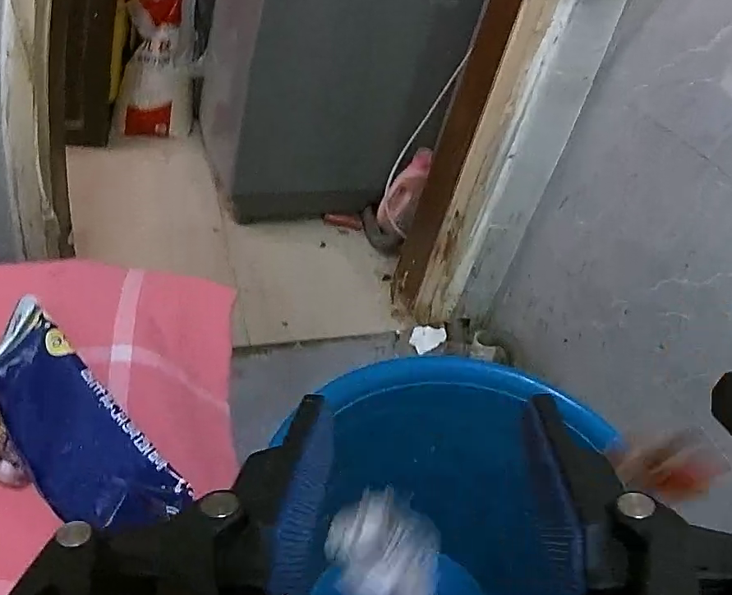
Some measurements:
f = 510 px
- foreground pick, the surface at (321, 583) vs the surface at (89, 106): The surface at (321, 583)
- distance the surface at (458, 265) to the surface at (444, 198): 12.9 centimetres
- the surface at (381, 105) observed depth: 106.0 centimetres
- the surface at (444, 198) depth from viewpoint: 88.9 centimetres
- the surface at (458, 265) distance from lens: 92.8 centimetres
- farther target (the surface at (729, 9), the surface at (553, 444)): The surface at (729, 9)
